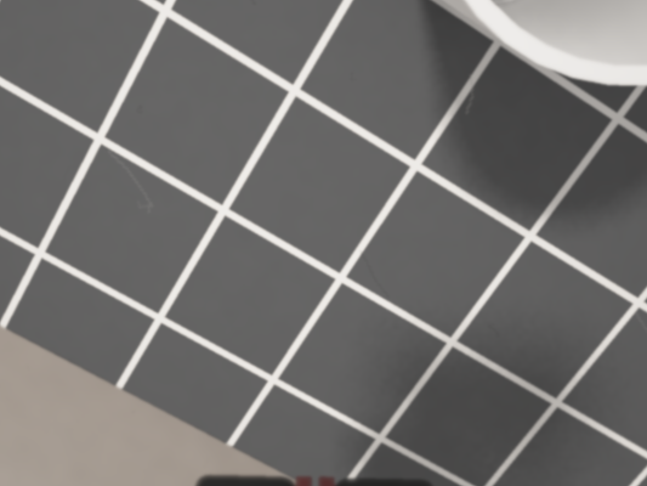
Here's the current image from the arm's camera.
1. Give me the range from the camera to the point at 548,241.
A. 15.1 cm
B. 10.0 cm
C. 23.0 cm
C
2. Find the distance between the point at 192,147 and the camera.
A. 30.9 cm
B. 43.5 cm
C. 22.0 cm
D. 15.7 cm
C
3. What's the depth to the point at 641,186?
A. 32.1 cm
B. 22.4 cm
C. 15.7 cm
B
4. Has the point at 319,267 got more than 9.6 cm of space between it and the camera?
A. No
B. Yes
B
